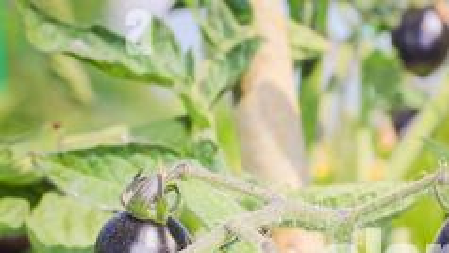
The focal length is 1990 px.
What is the real-world size of the serrated leaf at [119, 172] at its longest?
A. 22 mm
B. 41 mm
C. 140 mm
D. 76 mm
Answer: D
